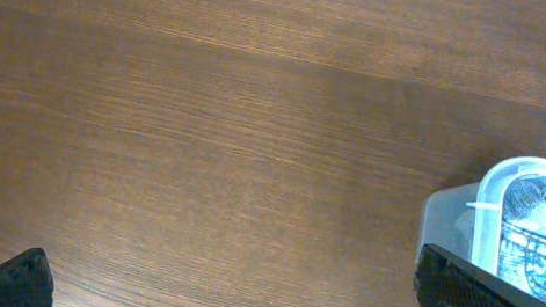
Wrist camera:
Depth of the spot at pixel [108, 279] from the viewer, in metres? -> In camera coordinates, the spot at pixel [108, 279] has a depth of 0.356 m.
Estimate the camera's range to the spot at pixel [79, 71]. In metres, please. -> The depth of the spot at pixel [79, 71] is 0.378 m.
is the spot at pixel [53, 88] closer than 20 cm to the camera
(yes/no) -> No
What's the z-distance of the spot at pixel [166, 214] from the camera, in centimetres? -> The spot at pixel [166, 214] is at a depth of 36.2 cm.
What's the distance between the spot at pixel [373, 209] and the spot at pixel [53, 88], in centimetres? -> Measured point to point, the spot at pixel [373, 209] and the spot at pixel [53, 88] are 34.8 cm apart.
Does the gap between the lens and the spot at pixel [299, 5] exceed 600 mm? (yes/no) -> No
